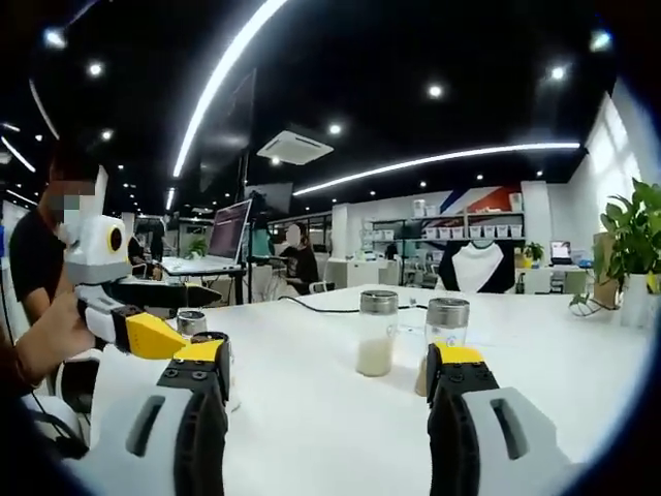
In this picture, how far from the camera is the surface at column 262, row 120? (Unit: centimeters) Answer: It's 265 cm away.
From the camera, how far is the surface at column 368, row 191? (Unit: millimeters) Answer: The depth is 5601 mm.
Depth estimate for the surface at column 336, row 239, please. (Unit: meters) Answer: Depth: 5.76 m.
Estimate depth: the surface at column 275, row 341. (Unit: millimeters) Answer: Depth: 396 mm.
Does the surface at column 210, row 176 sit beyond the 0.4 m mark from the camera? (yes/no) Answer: Yes
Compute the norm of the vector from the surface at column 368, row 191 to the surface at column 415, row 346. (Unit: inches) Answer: My estimate is 219 in.
